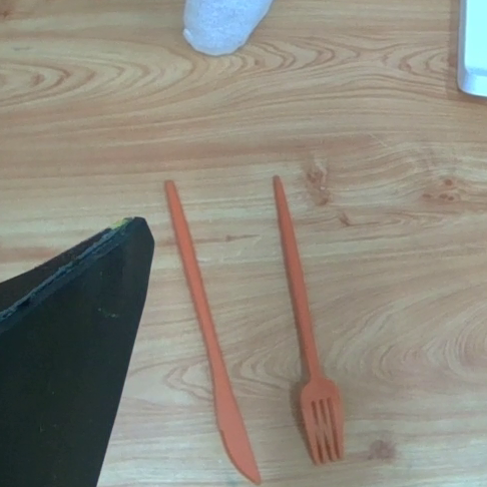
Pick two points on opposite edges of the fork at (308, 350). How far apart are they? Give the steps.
True size ≈ 17.4 cm
Opposite edges: (273, 182), (332, 461)
Apparent size = √((332 - 273)² + (461 - 182)²) = 285 px
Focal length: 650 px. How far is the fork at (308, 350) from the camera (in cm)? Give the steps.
Distance from the camera = focal length × true size / apparent size = 650 × 17.4 / 285 = 39.7 cm
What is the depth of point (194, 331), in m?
0.395
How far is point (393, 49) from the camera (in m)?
0.485
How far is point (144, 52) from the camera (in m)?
0.457
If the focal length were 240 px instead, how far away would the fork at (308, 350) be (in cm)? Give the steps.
Distance from the camera = focal length × true size / apparent size = 240 × 17.4 / 285 = 14.7 cm
